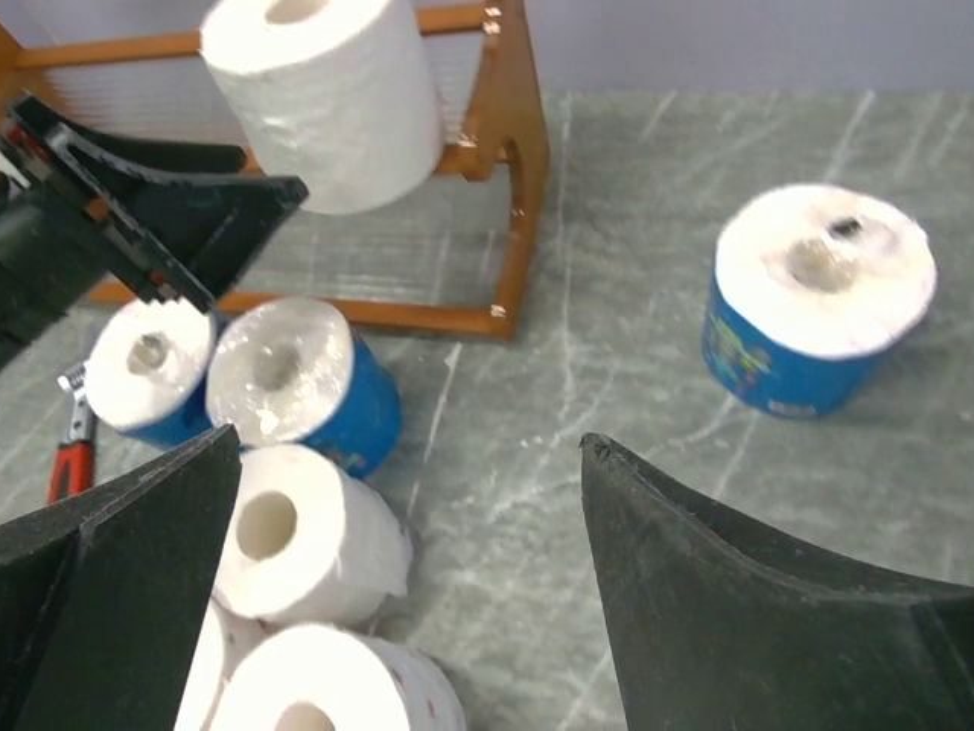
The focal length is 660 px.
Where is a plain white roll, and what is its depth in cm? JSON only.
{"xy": [317, 61], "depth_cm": 31.6}
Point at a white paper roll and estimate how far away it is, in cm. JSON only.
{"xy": [824, 259], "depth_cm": 36.3}
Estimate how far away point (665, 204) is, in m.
0.529
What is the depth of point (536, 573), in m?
0.434
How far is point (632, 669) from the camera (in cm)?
11.0
